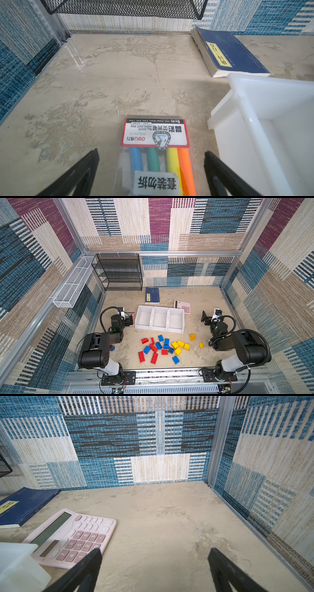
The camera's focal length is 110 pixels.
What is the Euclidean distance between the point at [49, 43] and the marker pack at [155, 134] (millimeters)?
436
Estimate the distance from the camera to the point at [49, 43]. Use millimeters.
351
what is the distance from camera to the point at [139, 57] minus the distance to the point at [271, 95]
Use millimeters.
138
